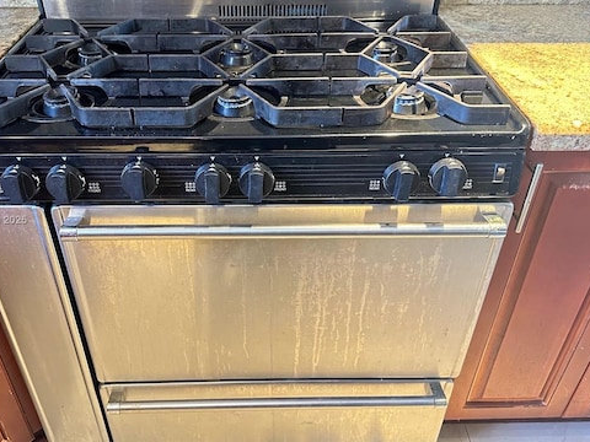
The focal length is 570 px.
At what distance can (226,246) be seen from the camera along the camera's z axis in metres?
0.99

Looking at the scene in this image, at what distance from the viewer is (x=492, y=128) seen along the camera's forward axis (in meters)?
0.94

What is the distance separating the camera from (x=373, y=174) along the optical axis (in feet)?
3.10

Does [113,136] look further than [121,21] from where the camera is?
No

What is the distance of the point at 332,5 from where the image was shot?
1.34 metres

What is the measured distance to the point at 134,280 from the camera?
40.4 inches

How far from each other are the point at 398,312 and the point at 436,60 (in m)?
0.50

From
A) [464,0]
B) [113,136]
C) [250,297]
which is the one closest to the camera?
[113,136]

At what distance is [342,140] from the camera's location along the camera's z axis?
2.97ft

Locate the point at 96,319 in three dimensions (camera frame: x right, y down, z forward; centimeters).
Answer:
(-39, 19, 108)

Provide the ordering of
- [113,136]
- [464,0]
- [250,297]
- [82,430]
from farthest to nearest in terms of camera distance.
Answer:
[464,0] → [82,430] → [250,297] → [113,136]

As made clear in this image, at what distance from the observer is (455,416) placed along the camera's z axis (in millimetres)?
1443

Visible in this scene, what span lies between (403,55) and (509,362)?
72 cm

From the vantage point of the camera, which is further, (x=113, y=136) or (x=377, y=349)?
(x=377, y=349)

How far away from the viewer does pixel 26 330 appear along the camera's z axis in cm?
109

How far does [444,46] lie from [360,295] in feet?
1.85

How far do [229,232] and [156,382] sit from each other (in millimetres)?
444

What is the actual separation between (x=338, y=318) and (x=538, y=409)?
0.65 m

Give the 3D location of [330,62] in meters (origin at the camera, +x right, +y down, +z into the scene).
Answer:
(0.07, -0.31, 1.11)

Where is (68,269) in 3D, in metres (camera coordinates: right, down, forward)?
(-0.41, 0.09, 1.00)

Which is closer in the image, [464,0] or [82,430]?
[82,430]

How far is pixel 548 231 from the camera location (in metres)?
1.09

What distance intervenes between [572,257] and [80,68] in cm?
103
